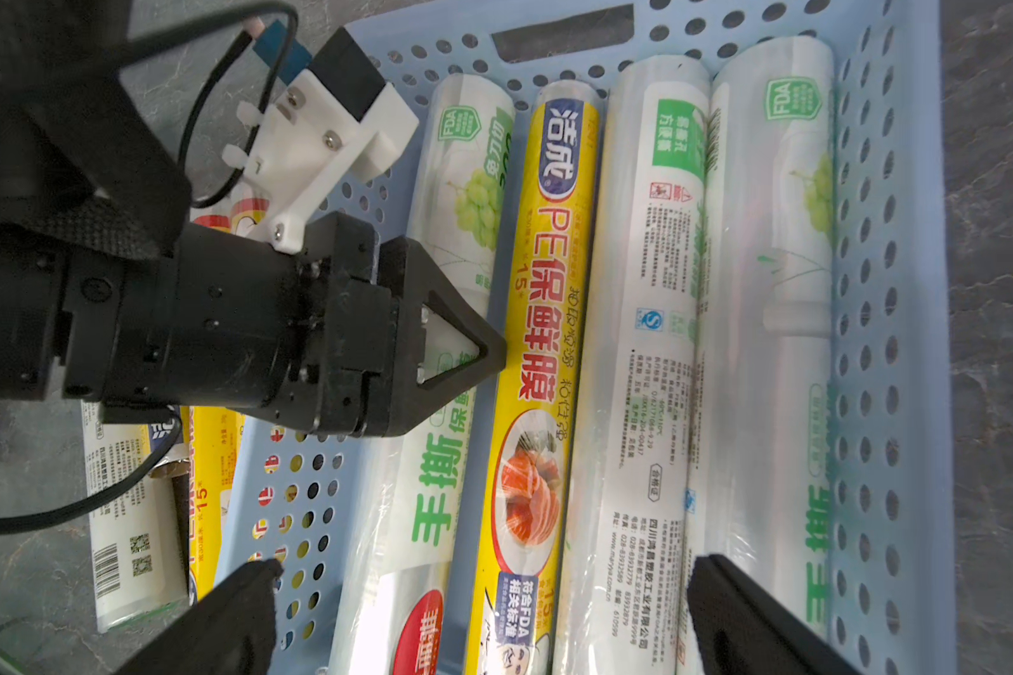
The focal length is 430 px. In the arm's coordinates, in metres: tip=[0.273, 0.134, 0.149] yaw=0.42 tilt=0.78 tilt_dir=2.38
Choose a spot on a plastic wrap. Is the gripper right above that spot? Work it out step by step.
Plastic wrap: at (613, 667)
Where the gripper would land: (566, 531)
Gap right in the picture: about 0.018 m
Gap up in the picture: about -0.043 m
Picture right, in the arm's axes = (cos(yaw), sin(yaw)) = (cos(0.42), sin(0.42)) = (0.913, 0.408)
Picture up, in the arm's axes = (-sin(yaw), cos(yaw)) = (-0.408, 0.913)
Move = gap right * picture right + gap up * picture up = 0.018 * (0.913, 0.408) + (-0.043) * (-0.408, 0.913) = (0.034, -0.032) m
Target = tip + move = (0.273, 0.134) + (0.034, -0.032) = (0.307, 0.102) m
Length of the move = sqrt(0.034^2 + (-0.032)^2) = 0.047 m
Lined up (within 0.02 m)? 0.047 >= 0.02, so no
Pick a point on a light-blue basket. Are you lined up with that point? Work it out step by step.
Light-blue basket: at (892, 625)
Where the gripper would land: (566, 531)
Gap right in the picture: about 0.098 m
Gap up in the picture: about -0.013 m
Picture right, in the arm's axes = (cos(yaw), sin(yaw)) = (cos(0.42), sin(0.42)) = (0.913, 0.408)
Picture up, in the arm's axes = (-sin(yaw), cos(yaw)) = (-0.408, 0.913)
Move = gap right * picture right + gap up * picture up = 0.098 * (0.913, 0.408) + (-0.013) * (-0.408, 0.913) = (0.095, 0.028) m
Target = tip + move = (0.273, 0.134) + (0.095, 0.028) = (0.368, 0.162) m
Length of the move = sqrt(0.095^2 + 0.028^2) = 0.099 m
Lined up (within 0.02 m)? 0.099 >= 0.02, so no
